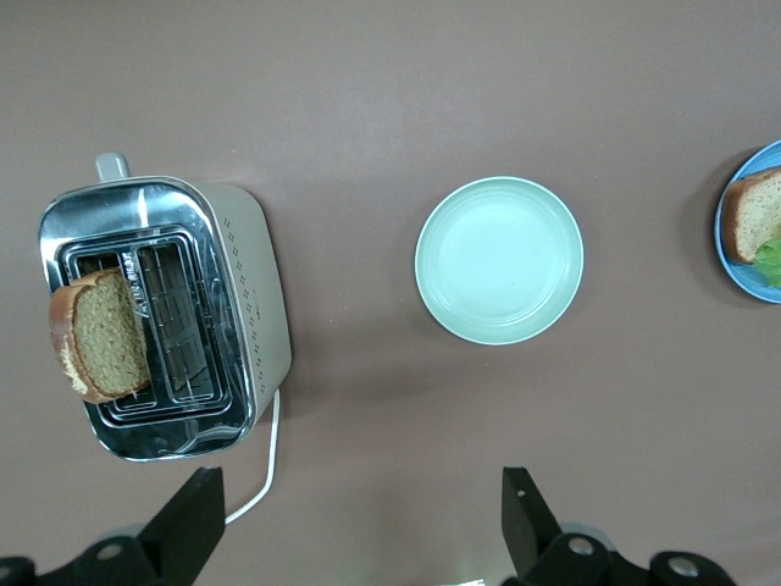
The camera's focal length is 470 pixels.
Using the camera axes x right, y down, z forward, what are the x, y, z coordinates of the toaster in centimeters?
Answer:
[-17.1, -4.5, 39.2]
